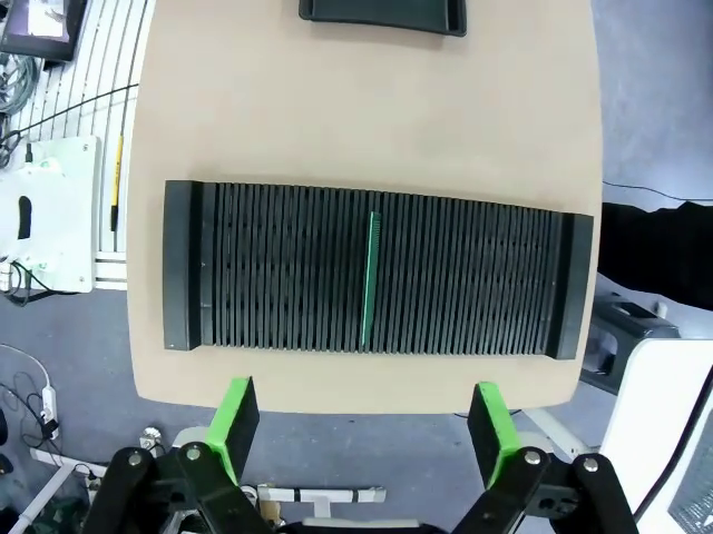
Prompt: Depth reading at the point at <565, 29>? Report lengths in centimetres. A rough figure will do.
Response: 42 cm

Prompt: If I'm looking through this camera, how far away is the point at <263, 33>? Report lengths in centimetres. A rough figure will do.
Response: 39 cm

Prompt: depth of the rack @ <280, 268>
Report lengths in centimetres. A rough figure will do.
Response: 42 cm

Prompt: Let me check the distance from the point at <308, 59> to the point at <565, 29>. Report lengths in centimetres. A rough figure will do.
Response: 36 cm

Prompt: Answer this for the image: the point at <413, 72> closer to the camera than the point at <593, 364>?
Response: yes

Prompt: What's the distance to the point at <308, 59> from the camera position? Report lengths in centimetres. A rough figure will do.
Response: 41 cm

